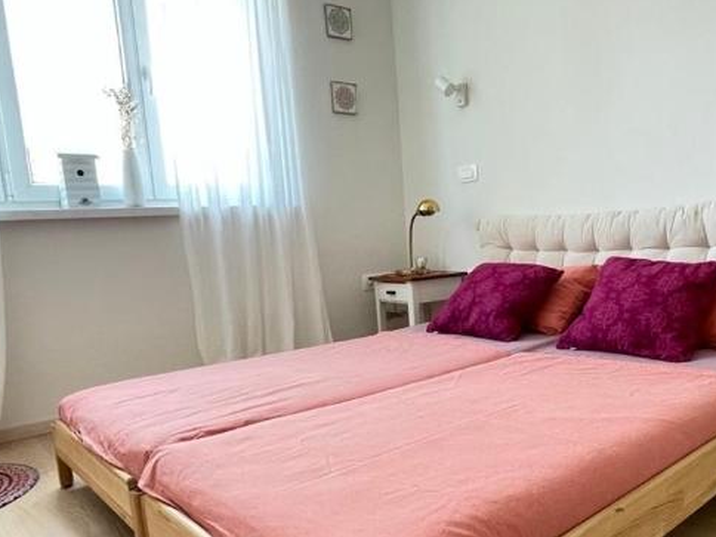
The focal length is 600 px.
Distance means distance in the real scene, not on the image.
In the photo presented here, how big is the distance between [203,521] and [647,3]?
2.69 m

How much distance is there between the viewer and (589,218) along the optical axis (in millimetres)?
2789

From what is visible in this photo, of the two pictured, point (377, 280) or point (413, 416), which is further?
point (377, 280)

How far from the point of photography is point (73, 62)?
3.13 m

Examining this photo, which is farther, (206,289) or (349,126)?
(349,126)

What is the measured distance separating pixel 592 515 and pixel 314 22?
3260 millimetres

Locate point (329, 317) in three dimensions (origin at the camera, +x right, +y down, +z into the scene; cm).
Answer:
(-15, 32, 369)

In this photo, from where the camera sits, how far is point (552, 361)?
1.98 metres

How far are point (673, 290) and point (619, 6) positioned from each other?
146 cm

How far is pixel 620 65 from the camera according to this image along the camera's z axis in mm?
2739

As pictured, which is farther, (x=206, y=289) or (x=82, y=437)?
(x=206, y=289)

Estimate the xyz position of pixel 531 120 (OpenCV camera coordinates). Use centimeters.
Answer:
(93, -76, 316)

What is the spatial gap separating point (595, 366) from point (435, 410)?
649 millimetres

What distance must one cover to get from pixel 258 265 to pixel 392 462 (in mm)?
2218

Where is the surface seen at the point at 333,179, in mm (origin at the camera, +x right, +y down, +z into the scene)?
(-115, -508, 3740)

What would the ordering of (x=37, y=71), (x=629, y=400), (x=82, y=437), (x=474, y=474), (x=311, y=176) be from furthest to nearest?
1. (x=311, y=176)
2. (x=37, y=71)
3. (x=82, y=437)
4. (x=629, y=400)
5. (x=474, y=474)

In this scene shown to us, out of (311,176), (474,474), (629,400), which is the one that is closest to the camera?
(474,474)

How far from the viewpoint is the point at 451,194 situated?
3684 millimetres

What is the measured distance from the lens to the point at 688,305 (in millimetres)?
1936

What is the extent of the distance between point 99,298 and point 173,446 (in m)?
1.78

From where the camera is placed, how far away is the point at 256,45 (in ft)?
11.0

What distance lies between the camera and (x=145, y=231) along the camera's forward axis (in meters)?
3.18

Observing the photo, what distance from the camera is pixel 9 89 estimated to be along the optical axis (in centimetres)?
296
